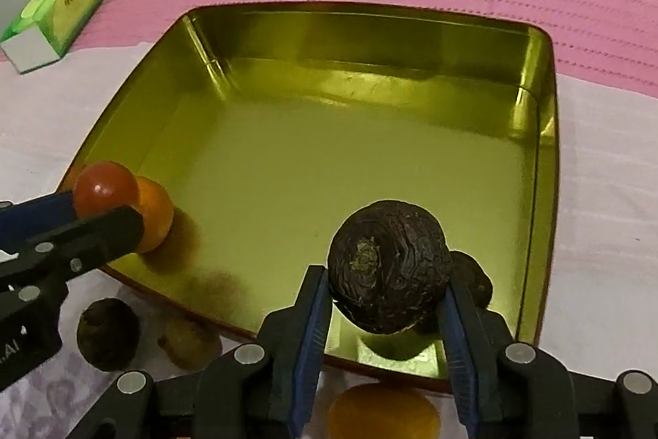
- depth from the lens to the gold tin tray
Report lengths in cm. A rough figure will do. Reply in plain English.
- Somewhere near 24 cm.
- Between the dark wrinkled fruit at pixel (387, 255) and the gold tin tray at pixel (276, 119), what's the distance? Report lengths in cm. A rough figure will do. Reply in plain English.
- I'd say 16 cm.
